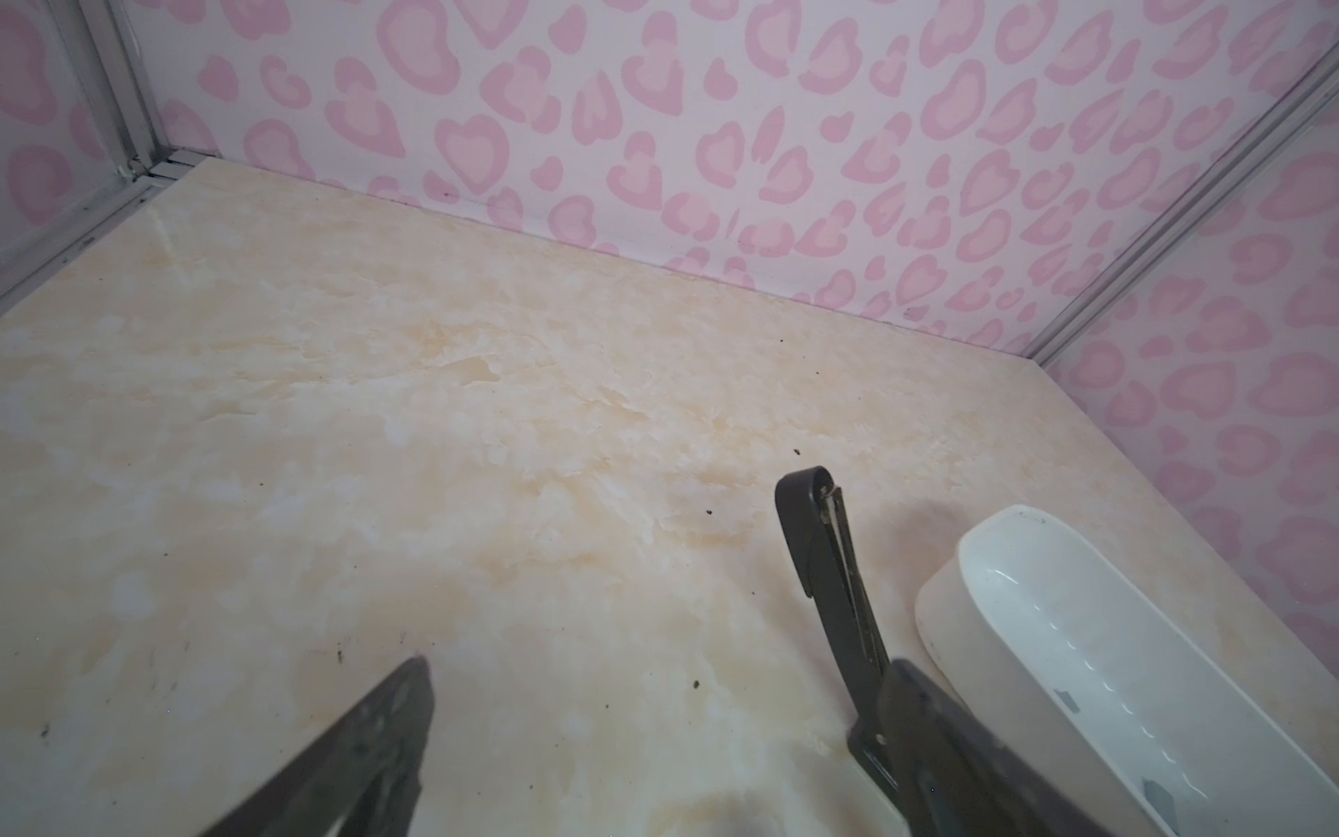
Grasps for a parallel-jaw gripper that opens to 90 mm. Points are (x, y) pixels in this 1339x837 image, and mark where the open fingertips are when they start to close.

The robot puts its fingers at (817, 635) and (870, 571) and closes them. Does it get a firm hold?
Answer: Yes

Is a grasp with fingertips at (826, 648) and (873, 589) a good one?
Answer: Yes

